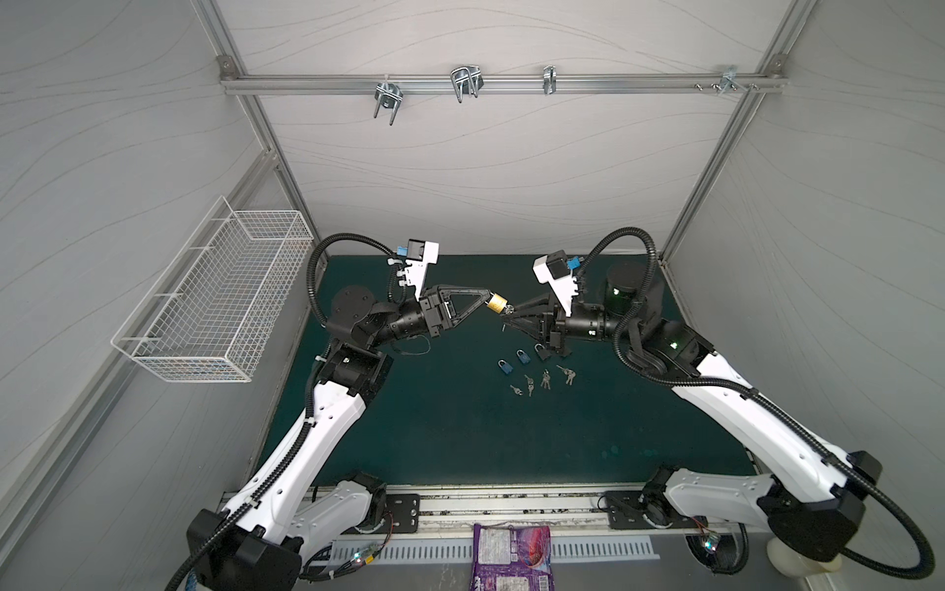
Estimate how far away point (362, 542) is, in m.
0.72
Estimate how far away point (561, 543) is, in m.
0.72
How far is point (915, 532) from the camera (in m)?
0.36
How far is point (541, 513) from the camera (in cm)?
76.4
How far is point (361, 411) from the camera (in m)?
0.51
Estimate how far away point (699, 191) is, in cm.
105.8
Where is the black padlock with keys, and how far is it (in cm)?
(544, 354), 100.0 cm
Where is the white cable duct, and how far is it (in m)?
(343, 554), 0.709 m
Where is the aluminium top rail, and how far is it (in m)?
(230, 82), 0.782 m
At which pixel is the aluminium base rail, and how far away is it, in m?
(449, 509), 0.766 m
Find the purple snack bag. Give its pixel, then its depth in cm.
(501, 555), 68.8 cm
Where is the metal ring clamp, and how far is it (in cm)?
(548, 81), 79.8 cm
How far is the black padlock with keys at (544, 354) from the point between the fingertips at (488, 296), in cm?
49.0
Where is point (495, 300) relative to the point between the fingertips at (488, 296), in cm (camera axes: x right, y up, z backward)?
1.1, -0.6, -0.1
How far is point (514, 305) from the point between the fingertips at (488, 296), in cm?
4.6
